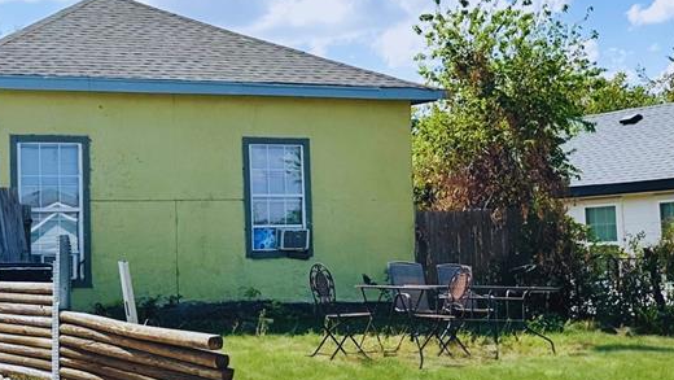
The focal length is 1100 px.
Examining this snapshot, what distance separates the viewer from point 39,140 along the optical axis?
13024 millimetres

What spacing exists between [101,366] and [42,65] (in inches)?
281

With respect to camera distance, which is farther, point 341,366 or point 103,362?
point 341,366

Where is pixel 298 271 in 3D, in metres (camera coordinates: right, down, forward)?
(-0.51, 1.08, 14.54)

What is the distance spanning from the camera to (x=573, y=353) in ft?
33.8

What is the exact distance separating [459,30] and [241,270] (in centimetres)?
490

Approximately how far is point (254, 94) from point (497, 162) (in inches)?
157

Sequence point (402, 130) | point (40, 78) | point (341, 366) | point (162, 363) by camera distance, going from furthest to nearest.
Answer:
1. point (402, 130)
2. point (40, 78)
3. point (341, 366)
4. point (162, 363)

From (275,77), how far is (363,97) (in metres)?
1.23

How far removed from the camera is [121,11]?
16.2 meters

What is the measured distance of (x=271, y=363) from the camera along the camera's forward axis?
28.8 ft

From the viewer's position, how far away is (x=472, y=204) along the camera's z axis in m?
16.3

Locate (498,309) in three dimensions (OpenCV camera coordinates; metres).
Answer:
(2.04, 1.53, 14.31)

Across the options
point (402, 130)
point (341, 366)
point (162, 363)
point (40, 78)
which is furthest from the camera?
point (402, 130)

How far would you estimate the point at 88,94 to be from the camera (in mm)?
13257

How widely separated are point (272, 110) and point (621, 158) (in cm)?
975

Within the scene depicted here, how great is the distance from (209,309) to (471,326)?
3258mm

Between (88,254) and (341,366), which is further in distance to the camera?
(88,254)

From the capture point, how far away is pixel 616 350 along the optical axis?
34.8ft

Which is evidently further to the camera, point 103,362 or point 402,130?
point 402,130

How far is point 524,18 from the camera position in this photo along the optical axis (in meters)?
16.3

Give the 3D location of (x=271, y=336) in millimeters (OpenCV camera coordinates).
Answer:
(-677, 1517, 11329)

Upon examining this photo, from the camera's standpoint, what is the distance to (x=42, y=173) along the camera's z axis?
1307 centimetres
